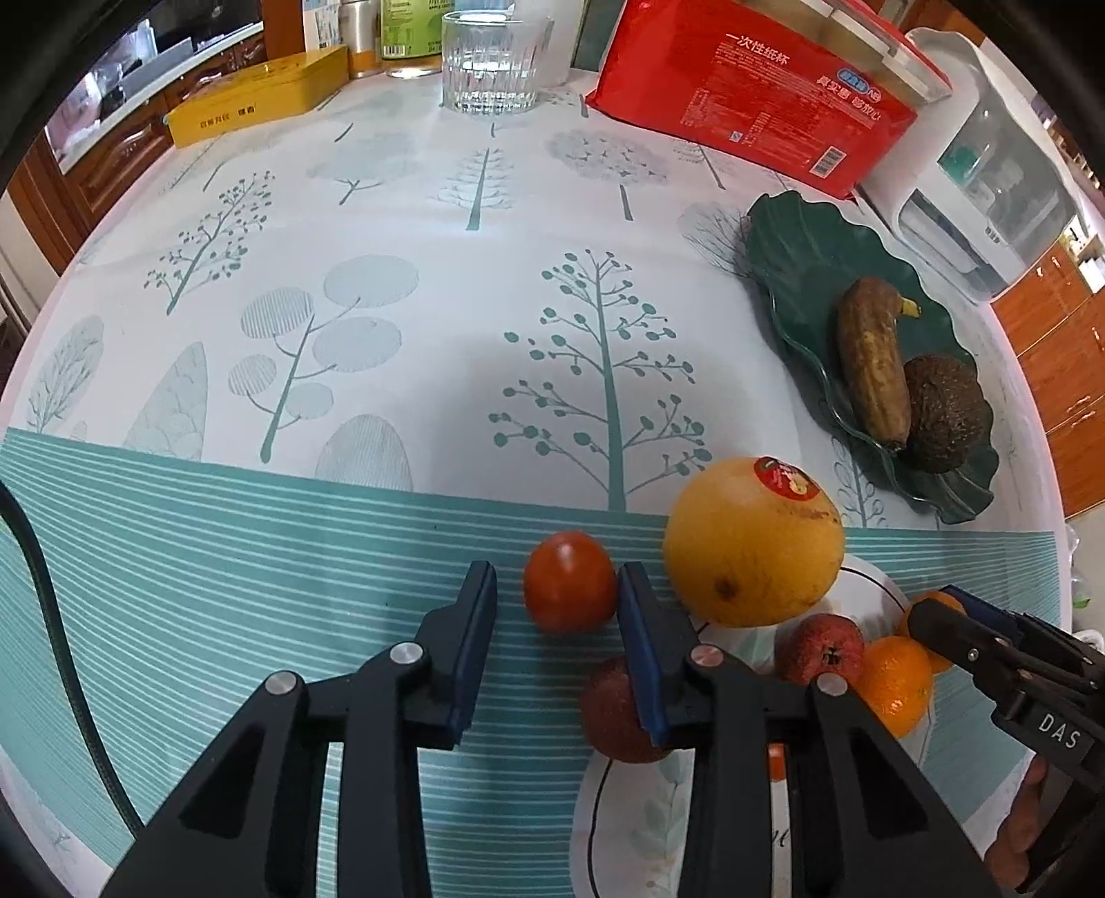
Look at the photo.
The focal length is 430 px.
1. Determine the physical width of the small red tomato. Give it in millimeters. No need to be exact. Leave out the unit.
25
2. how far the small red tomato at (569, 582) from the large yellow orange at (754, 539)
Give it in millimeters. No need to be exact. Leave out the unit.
49
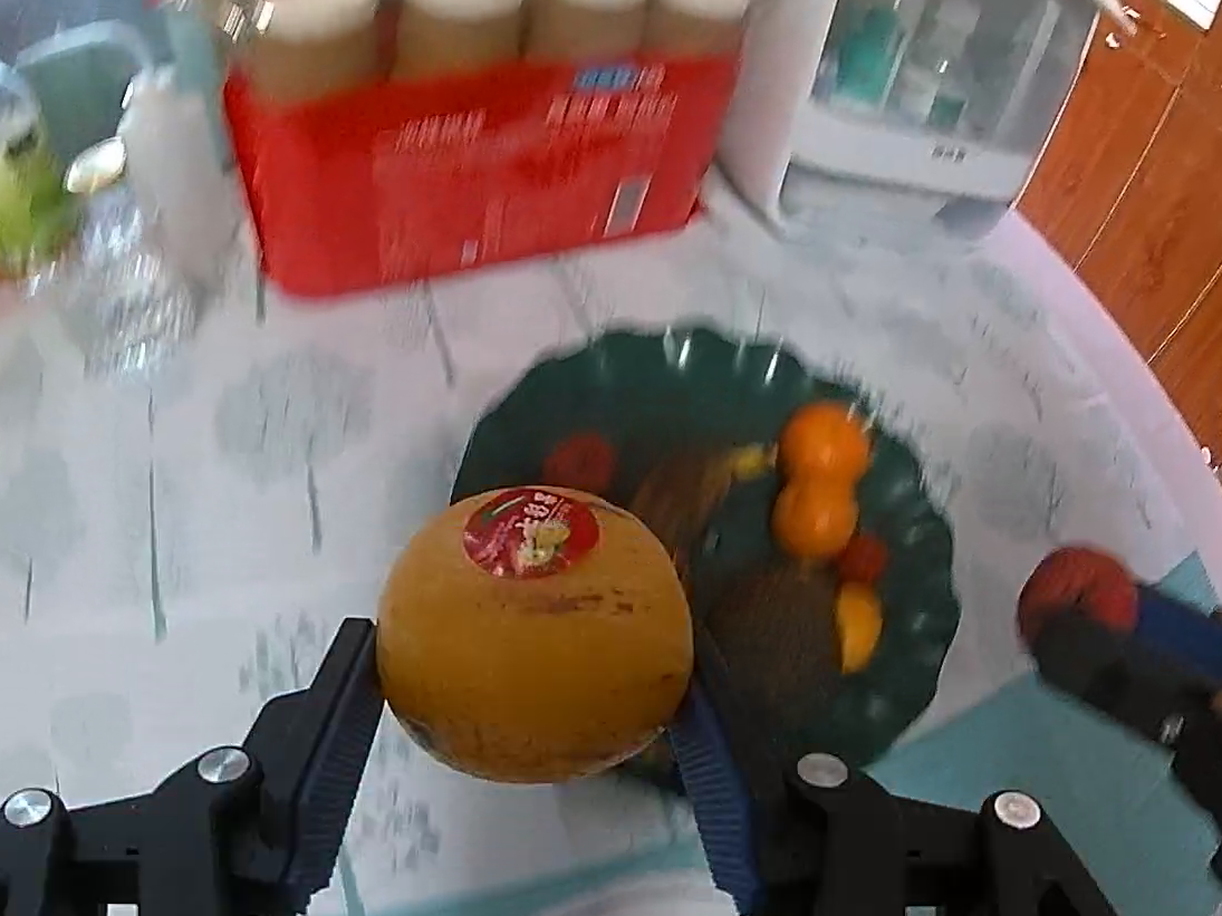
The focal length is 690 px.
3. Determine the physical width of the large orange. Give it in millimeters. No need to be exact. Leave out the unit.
49
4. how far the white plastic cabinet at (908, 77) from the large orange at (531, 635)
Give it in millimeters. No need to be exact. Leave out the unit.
472
